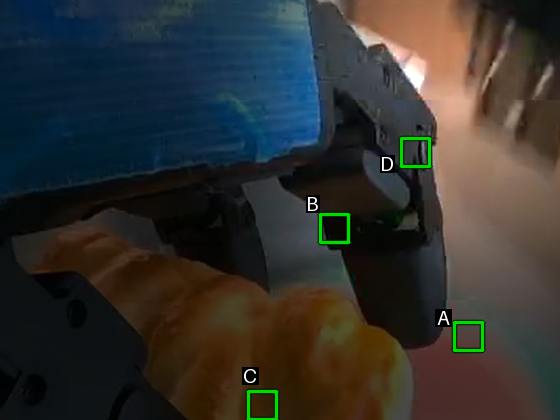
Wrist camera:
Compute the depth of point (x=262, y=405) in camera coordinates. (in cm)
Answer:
11.8
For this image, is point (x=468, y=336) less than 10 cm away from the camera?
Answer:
Nope
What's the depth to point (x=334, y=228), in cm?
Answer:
13.7
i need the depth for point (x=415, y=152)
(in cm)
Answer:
12.1
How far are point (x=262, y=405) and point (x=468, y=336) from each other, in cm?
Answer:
23.1
